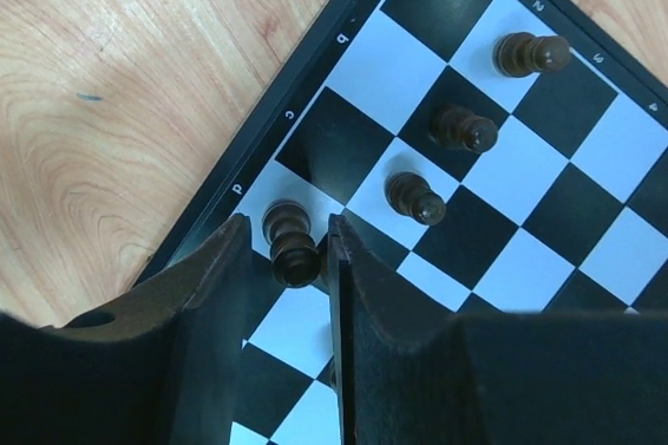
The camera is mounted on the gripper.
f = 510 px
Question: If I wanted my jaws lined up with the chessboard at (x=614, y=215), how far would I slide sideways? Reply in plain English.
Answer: Seen from the wrist camera, the chessboard is offset from the fingertips by 0.128m to the right.

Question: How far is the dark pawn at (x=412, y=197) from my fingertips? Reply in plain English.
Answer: The gap between the jaw tips and the dark pawn at (x=412, y=197) is about 0.044m.

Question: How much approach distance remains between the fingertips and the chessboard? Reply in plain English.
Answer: To be level with the chessboard, the gripper must still advance 0.032m.

